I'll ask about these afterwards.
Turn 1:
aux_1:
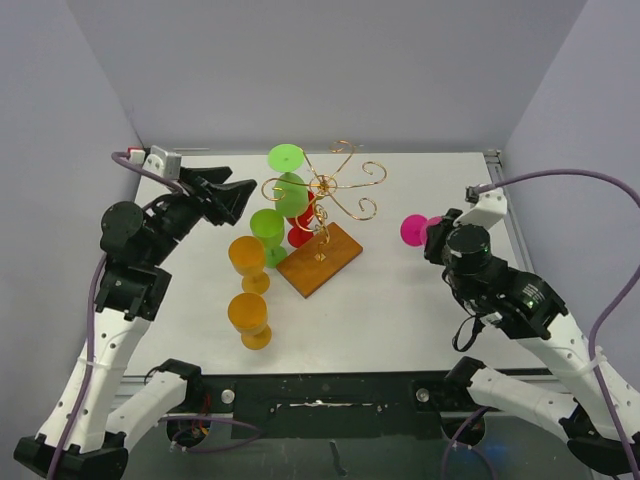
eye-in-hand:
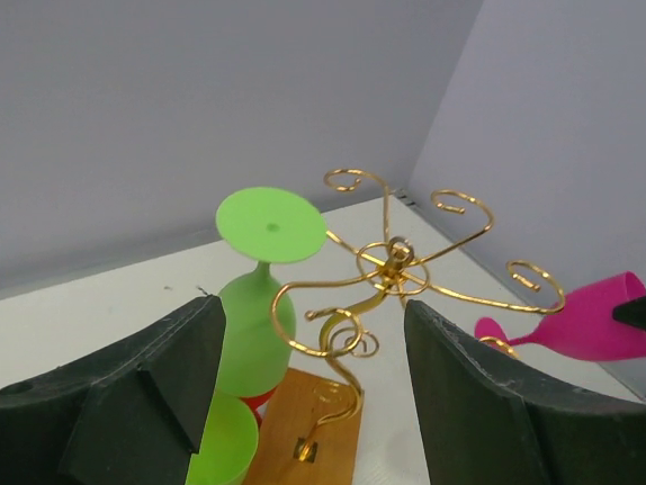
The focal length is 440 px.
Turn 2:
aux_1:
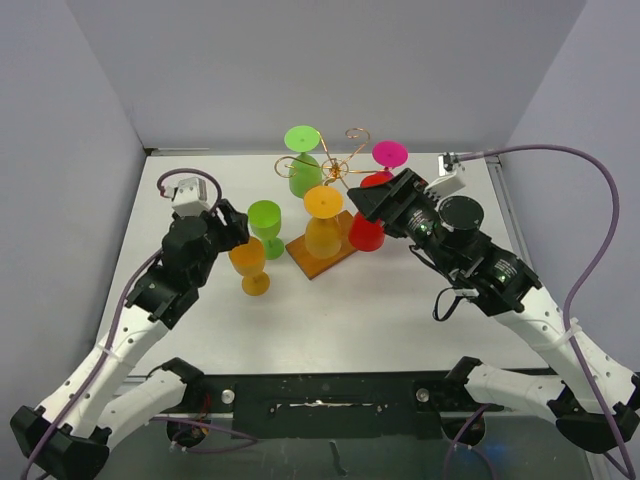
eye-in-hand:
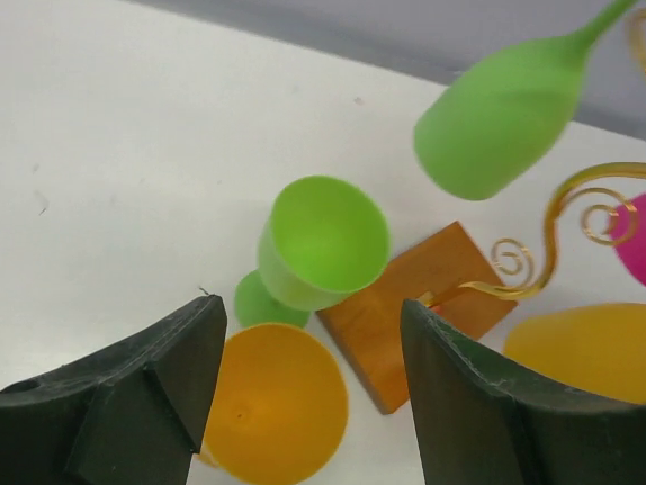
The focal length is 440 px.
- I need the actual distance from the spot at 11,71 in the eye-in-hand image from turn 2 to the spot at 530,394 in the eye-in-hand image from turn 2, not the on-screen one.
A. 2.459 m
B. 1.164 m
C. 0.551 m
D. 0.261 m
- C
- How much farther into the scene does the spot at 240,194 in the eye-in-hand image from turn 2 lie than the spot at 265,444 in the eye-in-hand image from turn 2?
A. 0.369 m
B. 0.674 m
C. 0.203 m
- C
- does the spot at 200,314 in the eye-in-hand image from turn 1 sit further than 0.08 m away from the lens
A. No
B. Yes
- B
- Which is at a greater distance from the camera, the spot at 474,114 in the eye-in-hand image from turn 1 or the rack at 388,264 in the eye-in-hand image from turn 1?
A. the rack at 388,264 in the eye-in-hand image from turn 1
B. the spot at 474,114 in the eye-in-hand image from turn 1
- B
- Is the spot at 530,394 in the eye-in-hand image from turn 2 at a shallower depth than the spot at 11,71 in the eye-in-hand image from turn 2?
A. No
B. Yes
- B
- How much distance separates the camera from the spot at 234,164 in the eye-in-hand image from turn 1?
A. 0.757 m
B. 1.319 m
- A
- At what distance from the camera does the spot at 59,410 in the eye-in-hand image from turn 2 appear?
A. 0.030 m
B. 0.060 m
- B
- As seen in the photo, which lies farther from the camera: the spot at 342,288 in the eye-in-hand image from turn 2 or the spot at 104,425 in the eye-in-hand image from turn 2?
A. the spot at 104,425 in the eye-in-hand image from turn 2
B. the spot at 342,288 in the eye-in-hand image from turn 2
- B
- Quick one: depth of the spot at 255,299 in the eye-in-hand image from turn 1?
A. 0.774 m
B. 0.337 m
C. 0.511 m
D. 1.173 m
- B
